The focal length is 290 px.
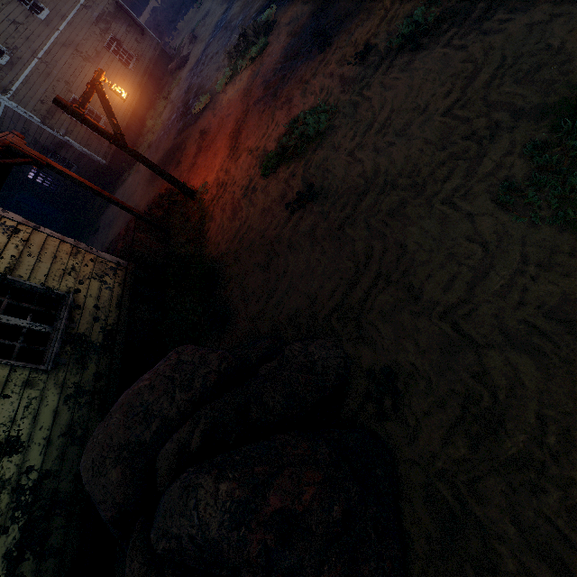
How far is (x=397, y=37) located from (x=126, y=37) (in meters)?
21.0

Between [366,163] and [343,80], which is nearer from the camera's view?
[366,163]

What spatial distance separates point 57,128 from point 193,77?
686cm

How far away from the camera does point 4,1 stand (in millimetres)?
13117

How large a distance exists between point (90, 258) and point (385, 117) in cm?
603

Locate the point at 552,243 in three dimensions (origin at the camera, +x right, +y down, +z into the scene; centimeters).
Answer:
(234, -40, 256)

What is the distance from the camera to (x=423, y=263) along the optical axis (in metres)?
3.23

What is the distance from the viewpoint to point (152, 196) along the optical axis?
1093 cm

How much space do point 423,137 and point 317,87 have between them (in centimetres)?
338

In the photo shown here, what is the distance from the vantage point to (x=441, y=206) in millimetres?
3332

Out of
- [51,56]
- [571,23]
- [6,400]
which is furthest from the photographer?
[51,56]

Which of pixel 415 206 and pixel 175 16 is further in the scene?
pixel 175 16

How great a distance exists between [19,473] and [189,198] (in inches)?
274

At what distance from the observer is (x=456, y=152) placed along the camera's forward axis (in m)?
3.51

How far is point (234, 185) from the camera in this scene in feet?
22.7

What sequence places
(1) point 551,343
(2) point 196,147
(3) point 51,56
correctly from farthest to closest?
1. (3) point 51,56
2. (2) point 196,147
3. (1) point 551,343

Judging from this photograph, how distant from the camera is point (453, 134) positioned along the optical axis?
363 cm

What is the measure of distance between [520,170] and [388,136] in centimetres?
194

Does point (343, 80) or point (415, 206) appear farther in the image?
point (343, 80)

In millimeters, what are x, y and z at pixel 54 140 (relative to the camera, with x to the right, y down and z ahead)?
(-11214, -7109, 13828)

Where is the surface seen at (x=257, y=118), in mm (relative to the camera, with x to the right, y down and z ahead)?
(-816, -4457, 7566)

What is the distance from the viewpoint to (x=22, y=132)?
13516 millimetres

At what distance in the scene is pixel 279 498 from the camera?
2014 millimetres
